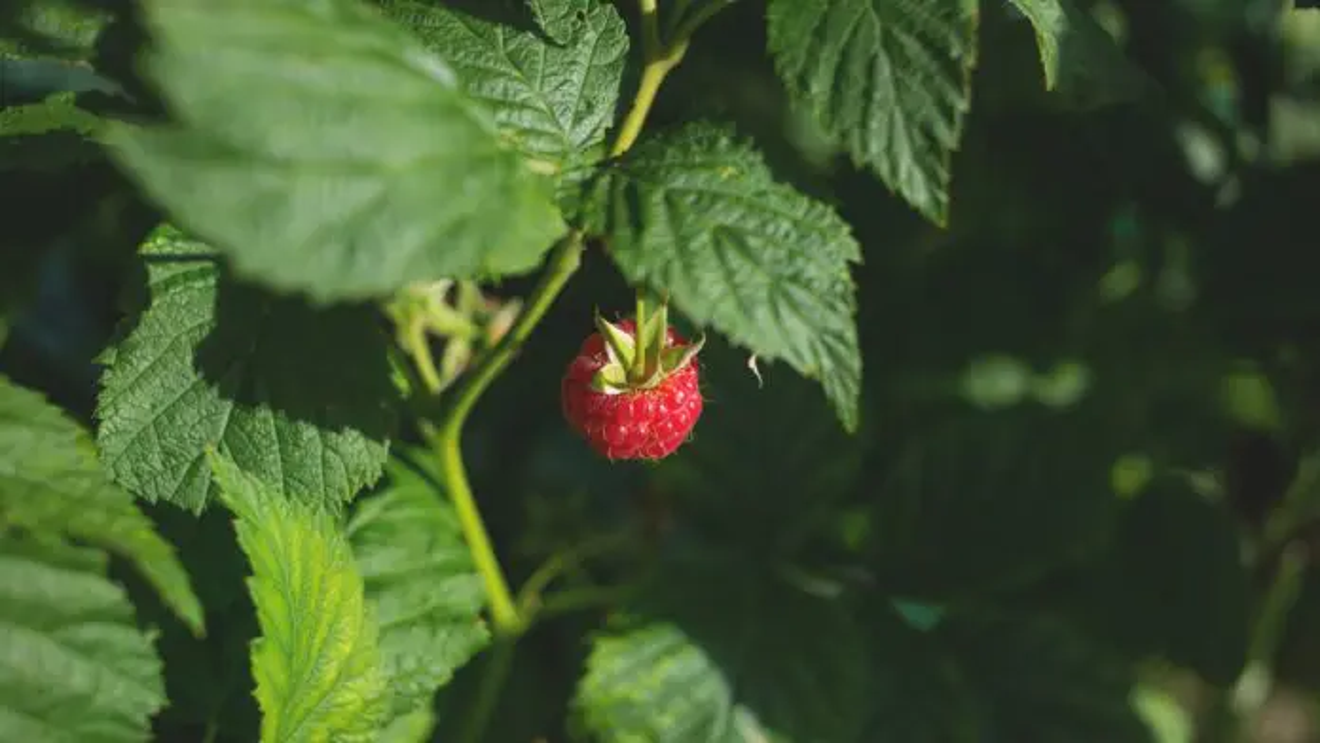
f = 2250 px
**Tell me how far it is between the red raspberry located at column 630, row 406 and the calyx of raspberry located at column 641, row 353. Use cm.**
0.7

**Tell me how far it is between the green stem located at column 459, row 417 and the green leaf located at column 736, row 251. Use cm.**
6.0

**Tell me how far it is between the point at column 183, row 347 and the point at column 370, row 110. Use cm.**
6.6

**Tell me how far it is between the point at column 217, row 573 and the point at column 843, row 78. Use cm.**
11.5

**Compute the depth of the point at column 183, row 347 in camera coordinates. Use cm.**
29.3

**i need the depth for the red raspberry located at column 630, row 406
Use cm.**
29.8

